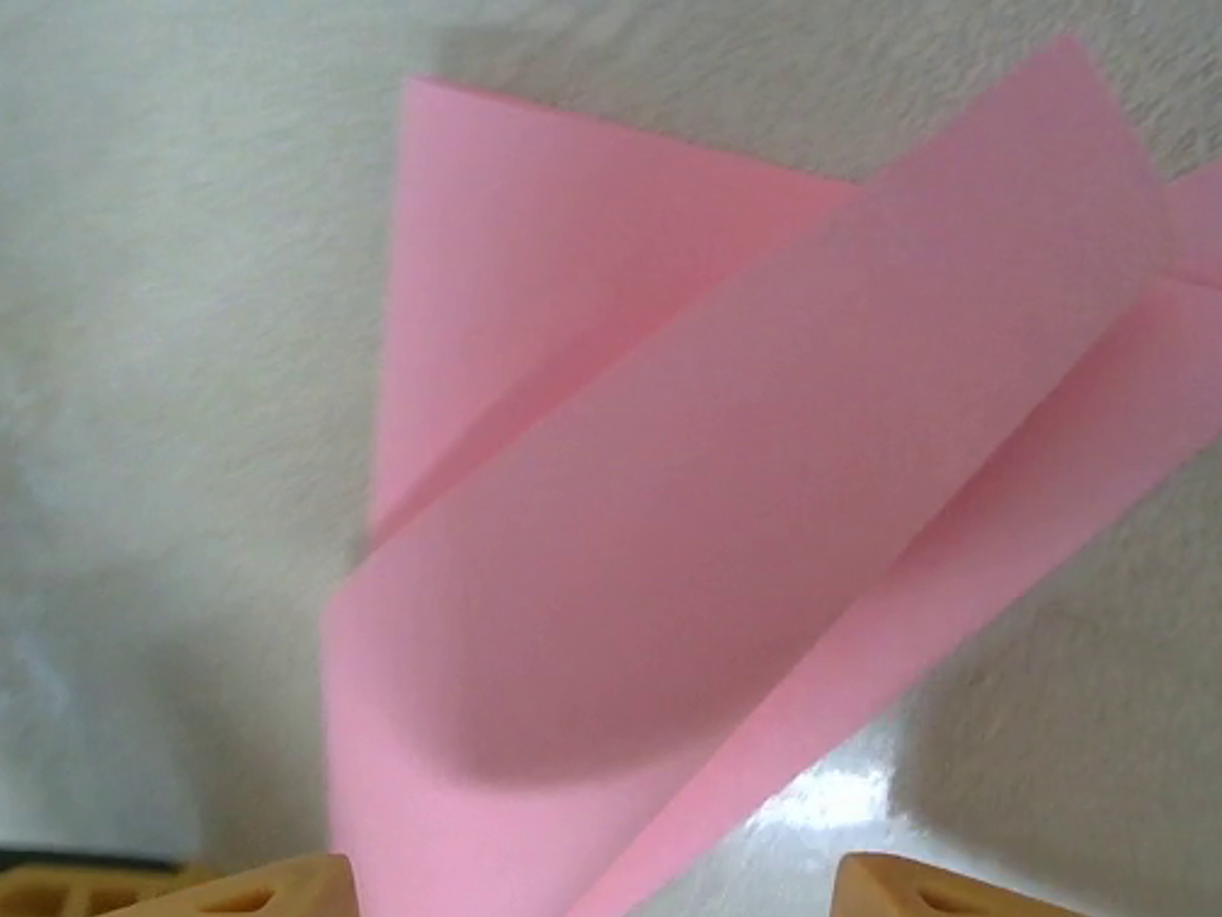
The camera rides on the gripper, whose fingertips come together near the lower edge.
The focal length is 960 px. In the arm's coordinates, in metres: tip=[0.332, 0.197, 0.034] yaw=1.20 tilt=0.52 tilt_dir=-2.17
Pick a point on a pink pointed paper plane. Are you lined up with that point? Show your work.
Pink pointed paper plane: at (738, 430)
Where the gripper would land: (674, 804)
Error right in the picture ≈ 0.005 m
Error up in the picture ≈ 0.044 m
Picture right, in the arm's axes = (cos(yaw), sin(yaw)) = (cos(1.20), sin(1.20)) = (0.362, 0.932)
Picture up, in the arm's axes = (-sin(yaw), cos(yaw)) = (-0.932, 0.362)
Move = error right * picture right + error up * picture up = 0.005 * (0.362, 0.932) + 0.044 * (-0.932, 0.362) = (-0.039, 0.021) m
Target = tip + move = (0.332, 0.197) + (-0.039, 0.021) = (0.293, 0.218) m
Length of the move = sqrt((-0.039)^2 + 0.021^2) = 0.044 m
Lined up (within 0.02 m)? 0.044 >= 0.02, so no
